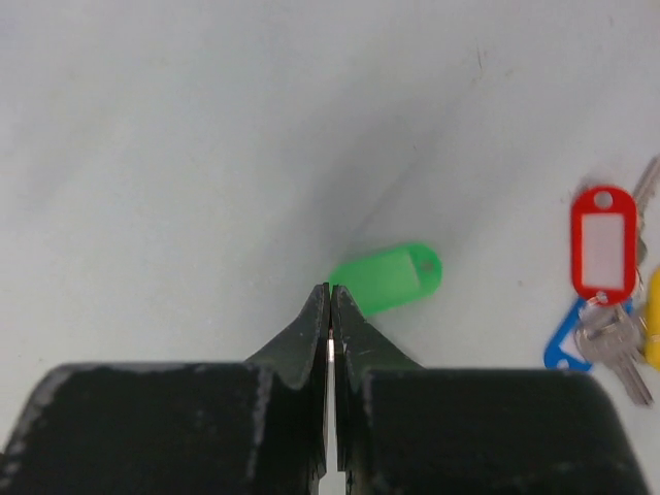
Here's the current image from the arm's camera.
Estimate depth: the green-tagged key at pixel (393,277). around 6.6 inches
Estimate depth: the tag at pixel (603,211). around 6.3 inches
